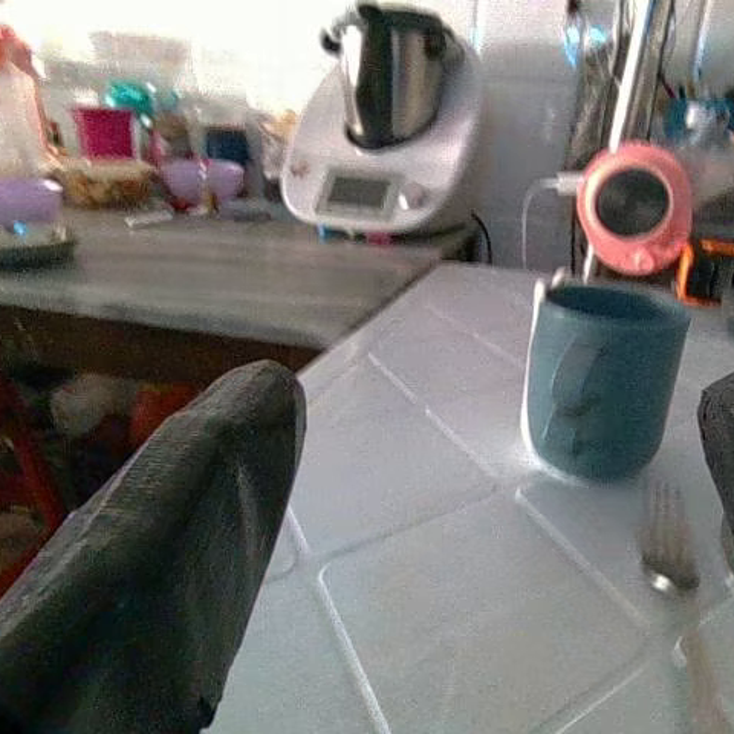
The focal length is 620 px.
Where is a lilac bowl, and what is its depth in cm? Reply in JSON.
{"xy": [181, 175], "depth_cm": 104.4}
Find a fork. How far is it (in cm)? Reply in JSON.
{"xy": [670, 566], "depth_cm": 26.1}
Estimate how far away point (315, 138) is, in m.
0.958
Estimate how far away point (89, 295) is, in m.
0.587
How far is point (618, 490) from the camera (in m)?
0.318
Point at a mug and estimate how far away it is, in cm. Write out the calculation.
Location: (604, 343)
Edges: (527, 374), (671, 390)
Size in the image = √((671 − 527)² + (390 − 374)²) = 145 px
Real size ≈ 7.1 cm
Distance from the camera = focal length × real size / size in the image = 620 × 7.1 / 145 = 30.4 cm
